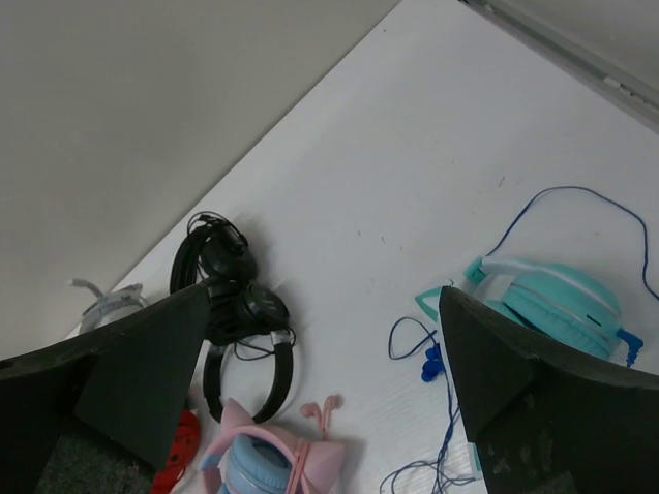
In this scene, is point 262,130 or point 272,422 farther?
point 262,130

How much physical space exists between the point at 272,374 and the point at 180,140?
399 mm

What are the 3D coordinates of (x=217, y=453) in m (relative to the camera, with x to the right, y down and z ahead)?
(-0.129, 0.239, 0.470)

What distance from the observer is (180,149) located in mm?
669

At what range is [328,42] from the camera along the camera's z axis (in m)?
0.623

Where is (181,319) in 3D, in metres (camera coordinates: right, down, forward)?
(-0.046, 0.022, 0.126)

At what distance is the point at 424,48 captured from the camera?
553 millimetres

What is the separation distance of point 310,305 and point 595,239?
0.322 meters

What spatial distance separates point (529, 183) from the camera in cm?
40.8

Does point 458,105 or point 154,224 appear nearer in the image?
point 458,105

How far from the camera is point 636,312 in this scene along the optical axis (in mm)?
321

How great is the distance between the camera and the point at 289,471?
409mm

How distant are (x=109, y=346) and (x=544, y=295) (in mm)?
294

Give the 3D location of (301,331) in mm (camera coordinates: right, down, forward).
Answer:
(-35, 107, 519)

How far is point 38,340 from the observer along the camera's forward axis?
891 mm

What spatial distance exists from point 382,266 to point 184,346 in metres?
0.368

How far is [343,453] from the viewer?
15.95 inches

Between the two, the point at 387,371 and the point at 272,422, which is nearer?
the point at 387,371

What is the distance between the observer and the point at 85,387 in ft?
0.259

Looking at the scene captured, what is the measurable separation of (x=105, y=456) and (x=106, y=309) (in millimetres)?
650

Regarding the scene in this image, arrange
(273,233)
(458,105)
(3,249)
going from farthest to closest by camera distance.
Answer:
(3,249), (273,233), (458,105)

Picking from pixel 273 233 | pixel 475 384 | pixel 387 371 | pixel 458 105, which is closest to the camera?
pixel 475 384

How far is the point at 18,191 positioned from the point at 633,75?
2.652 ft
